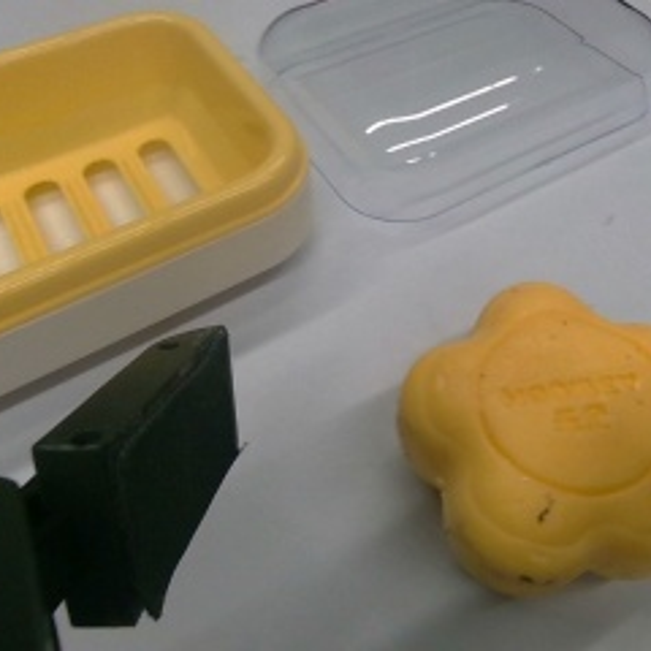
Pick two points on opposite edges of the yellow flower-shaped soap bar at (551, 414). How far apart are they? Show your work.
Physical size ≈ 5.9 cm
Edge pixels: (532, 286), (576, 576)
Size in pixels = √((576 - 532)² + (576 - 286)²) = 293 px
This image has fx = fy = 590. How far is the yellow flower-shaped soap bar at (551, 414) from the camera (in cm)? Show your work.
Distance from the camera = focal length · physical size / size in pixels = 590 · 5.9 / 293 = 11.9 cm
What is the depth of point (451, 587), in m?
0.12
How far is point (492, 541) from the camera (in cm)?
10.1
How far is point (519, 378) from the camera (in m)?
0.11
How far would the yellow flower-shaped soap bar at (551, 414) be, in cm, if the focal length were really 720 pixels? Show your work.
Distance from the camera = focal length · physical size / size in pixels = 720 · 5.9 / 293 = 14.5 cm
